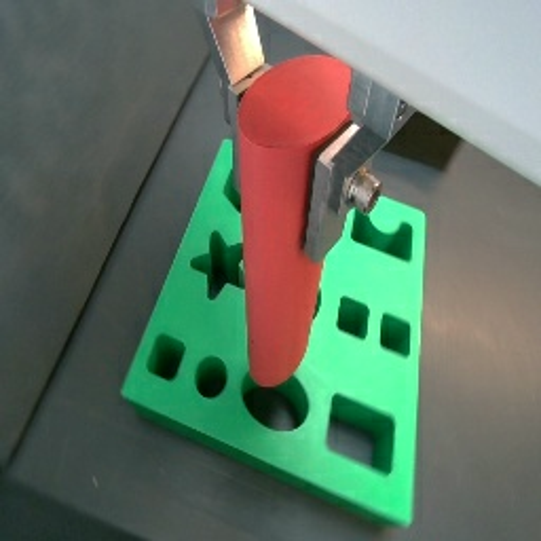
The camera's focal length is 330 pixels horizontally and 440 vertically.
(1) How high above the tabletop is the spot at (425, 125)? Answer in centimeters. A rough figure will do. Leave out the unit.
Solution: 4
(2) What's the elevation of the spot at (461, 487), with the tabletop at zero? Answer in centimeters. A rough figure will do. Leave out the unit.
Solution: 0
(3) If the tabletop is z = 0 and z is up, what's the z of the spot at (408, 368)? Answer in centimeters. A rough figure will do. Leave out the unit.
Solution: 5
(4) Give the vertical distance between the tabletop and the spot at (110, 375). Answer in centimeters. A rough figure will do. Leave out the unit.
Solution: 0
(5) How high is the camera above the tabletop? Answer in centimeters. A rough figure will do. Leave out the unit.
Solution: 32
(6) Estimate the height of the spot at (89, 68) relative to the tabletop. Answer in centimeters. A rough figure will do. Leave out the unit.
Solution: 8
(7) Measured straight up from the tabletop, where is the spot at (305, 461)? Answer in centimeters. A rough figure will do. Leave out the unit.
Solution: 5
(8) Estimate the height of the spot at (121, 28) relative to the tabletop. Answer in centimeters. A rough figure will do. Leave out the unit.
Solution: 8
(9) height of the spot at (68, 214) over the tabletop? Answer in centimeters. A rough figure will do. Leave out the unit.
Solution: 5
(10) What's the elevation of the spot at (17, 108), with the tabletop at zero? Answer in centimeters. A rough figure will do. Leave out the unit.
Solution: 10
